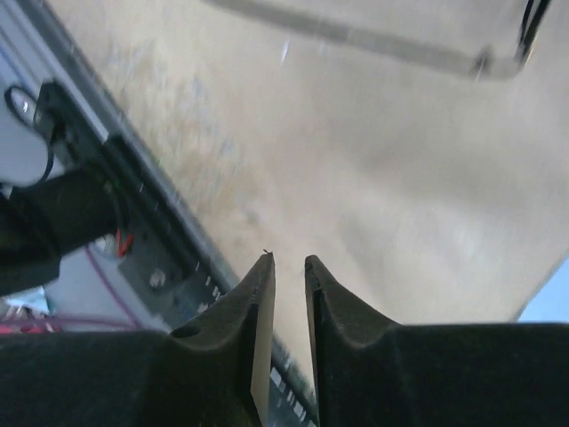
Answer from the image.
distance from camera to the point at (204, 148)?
9.1 inches
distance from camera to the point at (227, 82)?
7.8 inches
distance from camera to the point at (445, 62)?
5.3 inches
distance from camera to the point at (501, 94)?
5.0 inches
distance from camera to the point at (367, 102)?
6.2 inches
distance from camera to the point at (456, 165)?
5.8 inches
